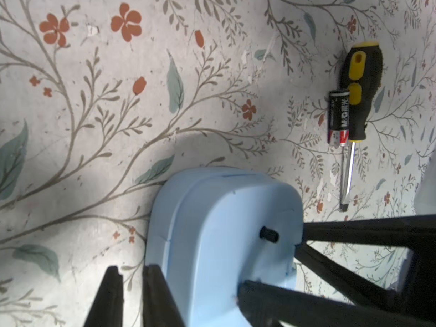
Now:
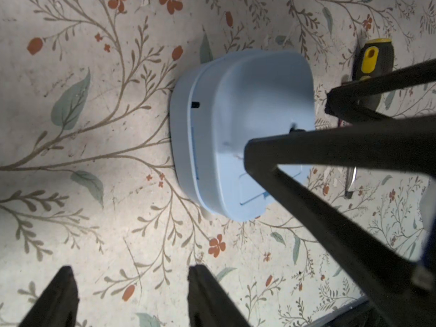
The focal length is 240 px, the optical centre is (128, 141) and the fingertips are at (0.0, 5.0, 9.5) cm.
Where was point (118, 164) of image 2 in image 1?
[76, 227]
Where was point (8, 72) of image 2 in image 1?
out of view
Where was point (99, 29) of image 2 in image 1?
[35, 70]
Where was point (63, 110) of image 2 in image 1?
out of view
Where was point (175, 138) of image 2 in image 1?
[145, 183]
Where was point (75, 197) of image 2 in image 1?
[21, 278]
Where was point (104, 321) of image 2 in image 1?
out of view
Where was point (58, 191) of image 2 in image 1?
out of view
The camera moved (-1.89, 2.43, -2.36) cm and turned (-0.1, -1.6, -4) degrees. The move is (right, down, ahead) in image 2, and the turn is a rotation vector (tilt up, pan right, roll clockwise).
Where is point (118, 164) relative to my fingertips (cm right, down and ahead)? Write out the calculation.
Same point in image 1: (76, 227)
Lens distortion: small
Corrected for the turn = (76, 227) rotated by (0.1, 1.6, 4) degrees = (77, 222)
Parallax in y = 222 − 164 = 58 px
Pixels from centre = 222 − 141 = 81 px
Depth = (focal length × move down − pixels from centre × move ahead) ÷ parallax = (240 × 2.43 − 81 × (-2.36)) ÷ 58 = (583.2 − (-191.16)) ÷ 58 = 774.36 ÷ 58 = 13.4 cm
Right of the camera = (x − centre x) × depth ÷ focal length = (118 − 128) × 13.4 ÷ 240 = -0.6 cm
Down from the camera = (y − centre y) × depth ÷ focal length = (164 − 141) × 13.4 ÷ 240 = 1.3 cm
From the fingertips = (right, down, depth) − fingertips = (-0.6, 1.3, 13.4) − (0.0, 5.0, 9.5) = (-0.6, -3.7, 3.9) cm
Between the fingers? no
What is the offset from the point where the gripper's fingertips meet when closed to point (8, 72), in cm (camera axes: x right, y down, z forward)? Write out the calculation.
Same point in image 1: out of view, so can't triangulate
Depth by eye ≈ 10.9 cm
Right of the camera = (x − centre x) × depth ÷ focal length = (8 − 128) × 10.9 ÷ 240 = -5.5 cm
Down from the camera = (y − centre y) × depth ÷ focal length = (72 − 141) × 10.9 ÷ 240 = -3.1 cm
From the fingertips = (right, down, depth) − fingertips = (-5.5, -3.1, 10.9) − (0.0, 5.0, 9.5) = (-5.5, -8.1, 1.4) cm
Between the fingers? no
